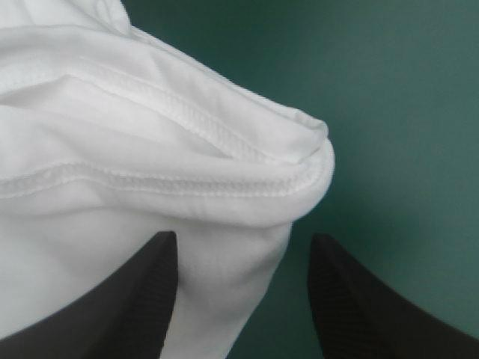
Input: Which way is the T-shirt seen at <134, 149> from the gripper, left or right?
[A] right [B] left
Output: B
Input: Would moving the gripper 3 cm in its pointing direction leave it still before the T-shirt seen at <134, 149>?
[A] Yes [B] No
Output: B
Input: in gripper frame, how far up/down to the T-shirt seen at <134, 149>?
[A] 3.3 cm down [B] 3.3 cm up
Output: B
